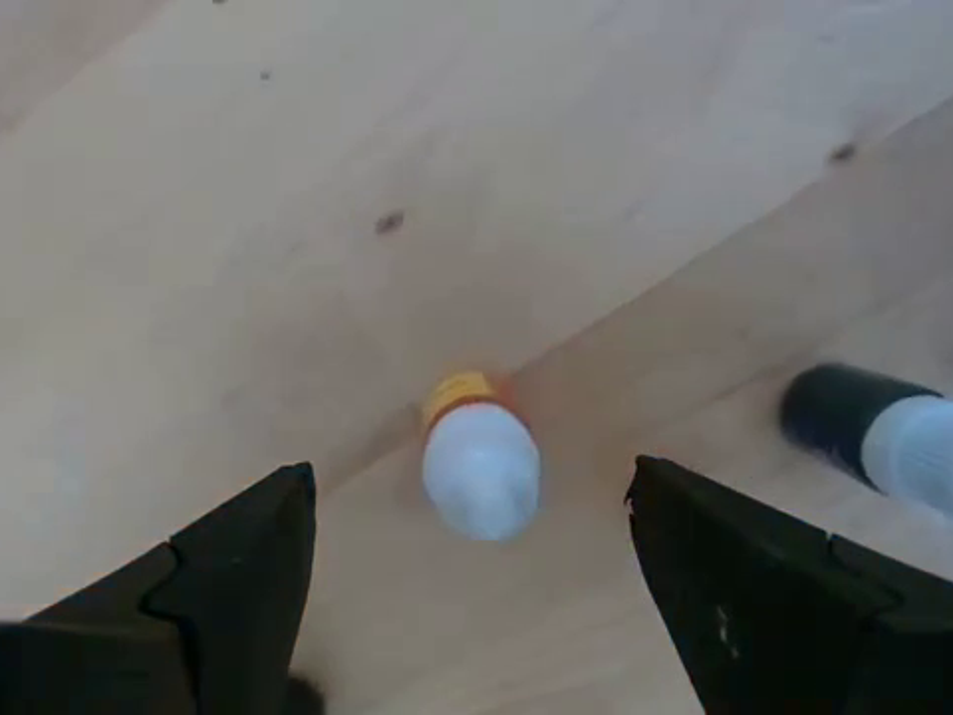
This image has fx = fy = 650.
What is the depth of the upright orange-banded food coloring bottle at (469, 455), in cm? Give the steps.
True span ≈ 1.6 cm
Edge pixels: (423, 455), (539, 455)
Span in pixels = 539 - 423 = 116 px
Depth = focal length · true span / span in pixels = 650 · 1.6 / 116 = 9.0 cm
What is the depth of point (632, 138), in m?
0.113
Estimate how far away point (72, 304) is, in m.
0.121
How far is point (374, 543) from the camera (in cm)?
13.0
